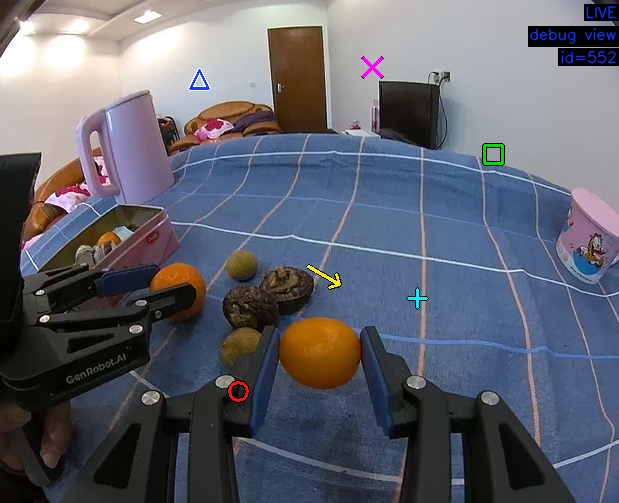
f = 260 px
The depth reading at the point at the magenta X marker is 82 inches.
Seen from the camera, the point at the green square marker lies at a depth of 39 inches.
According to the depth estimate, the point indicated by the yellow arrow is 8 inches from the camera.
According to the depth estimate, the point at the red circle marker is 3 inches from the camera.
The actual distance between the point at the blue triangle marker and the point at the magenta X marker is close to 109 inches.
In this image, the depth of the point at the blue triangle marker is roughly 124 inches.
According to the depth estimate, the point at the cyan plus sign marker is 7 inches from the camera.
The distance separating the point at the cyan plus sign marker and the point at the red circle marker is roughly 6 inches.
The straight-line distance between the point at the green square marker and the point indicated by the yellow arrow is 52 inches.
